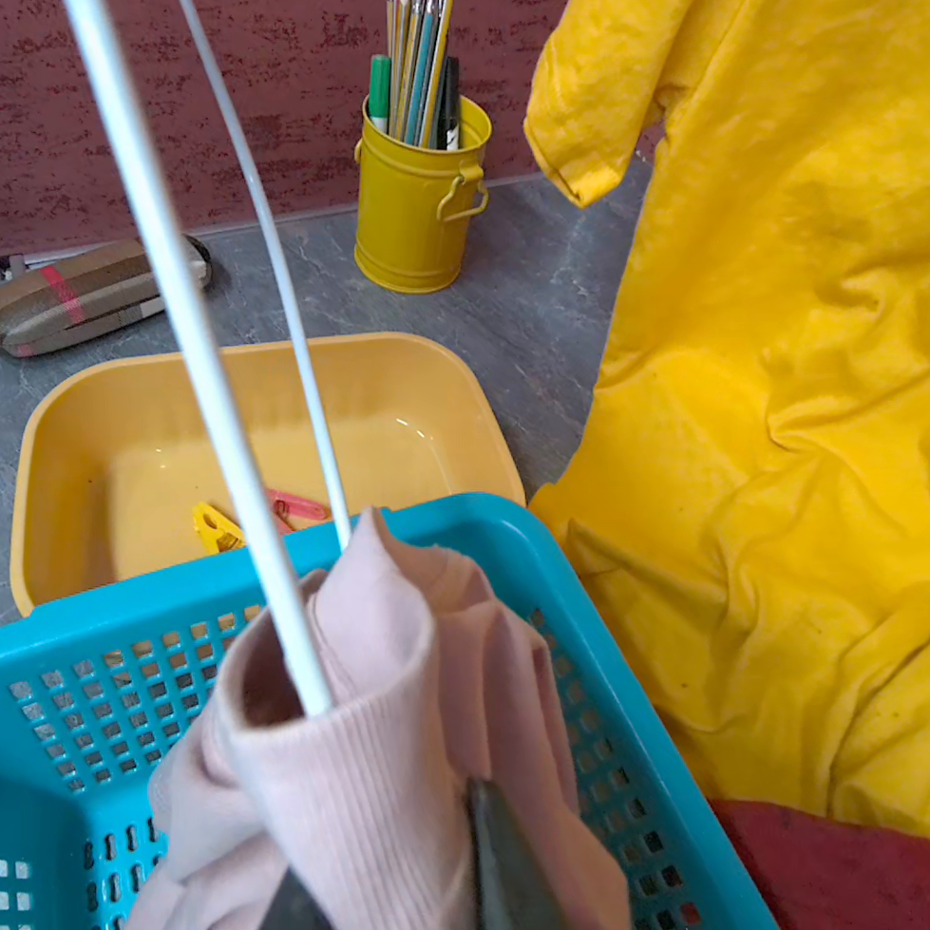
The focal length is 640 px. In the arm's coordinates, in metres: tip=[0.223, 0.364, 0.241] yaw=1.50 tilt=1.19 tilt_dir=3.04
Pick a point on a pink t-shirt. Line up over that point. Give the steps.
Pink t-shirt: at (351, 790)
Spot straight below the gripper: (408, 825)
Error right in the picture ~ -0.010 m
Error up in the picture ~ -0.005 m (measured in the arm's xy plane; from this camera angle, the point appears above the landing spot)
Picture right, in the arm's axes = (cos(yaw), sin(yaw)) = (cos(1.50), sin(1.50)) = (0.071, 0.997)
Picture up, in the arm's axes = (-sin(yaw), cos(yaw)) = (-0.997, 0.071)
Move = error right * picture right + error up * picture up = -0.010 * (0.071, 0.997) + (-0.005) * (-0.997, 0.071) = (0.004, -0.010) m
New position = tip + move = (0.223, 0.364) + (0.004, -0.010) = (0.227, 0.354) m
Length of the move = sqrt(0.004**2 + (-0.010)**2) = 0.011 m
Lined up to begin with (within 0.02 m)? 0.011 < 0.02, so yes
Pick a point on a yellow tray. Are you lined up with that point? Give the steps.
Yellow tray: at (137, 397)
Spot straight below the gripper: (408, 825)
Error right in the picture ~ -0.144 m
Error up in the picture ~ 0.244 m
Picture right, in the arm's axes = (cos(yaw), sin(yaw)) = (cos(1.50), sin(1.50)) = (0.071, 0.997)
Picture up, in the arm's axes = (-sin(yaw), cos(yaw)) = (-0.997, 0.071)
Move = error right * picture right + error up * picture up = -0.144 * (0.071, 0.997) + 0.244 * (-0.997, 0.071) = (-0.253, -0.126) m
New position = tip + move = (0.223, 0.364) + (-0.253, -0.126) = (-0.030, 0.238) m
Length of the move = sqrt((-0.253)**2 + (-0.126)**2) = 0.283 m
Lined up (within 0.02 m)? 0.283 >= 0.02, so no
